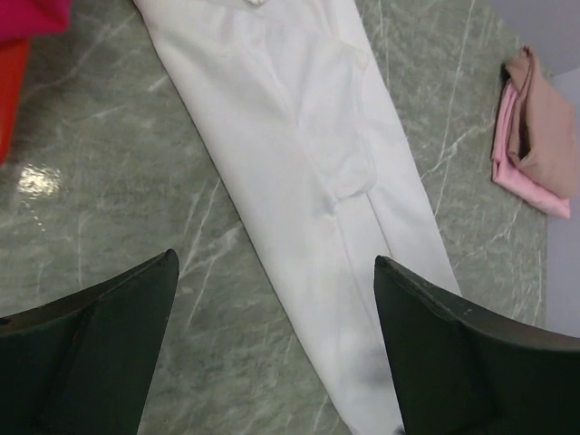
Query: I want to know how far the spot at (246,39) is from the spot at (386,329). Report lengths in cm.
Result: Around 28.5 cm.
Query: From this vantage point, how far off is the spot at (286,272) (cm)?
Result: About 33.5 cm.
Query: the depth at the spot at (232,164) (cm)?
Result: It's about 30.4 cm away.
